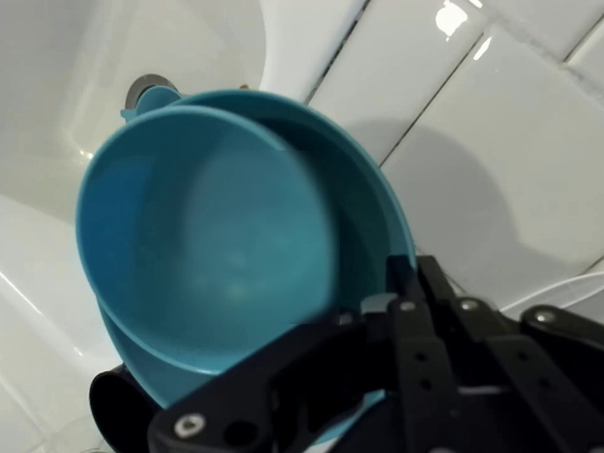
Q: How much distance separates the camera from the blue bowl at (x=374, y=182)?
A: 167 millimetres
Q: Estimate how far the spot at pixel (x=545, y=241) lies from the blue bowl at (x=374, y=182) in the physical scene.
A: 110 millimetres
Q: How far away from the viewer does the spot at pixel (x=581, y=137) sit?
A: 201 millimetres
